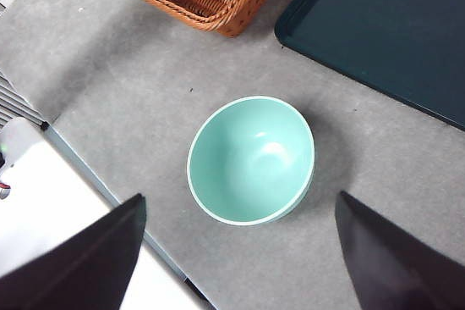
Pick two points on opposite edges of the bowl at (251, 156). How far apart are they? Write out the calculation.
Actual size ≈ 11.7 cm
Edges: (250, 96), (250, 224)
Apparent size = 224 - 96 = 128 px
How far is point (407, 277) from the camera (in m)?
0.08
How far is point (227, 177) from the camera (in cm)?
37.9
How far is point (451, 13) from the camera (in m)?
0.38
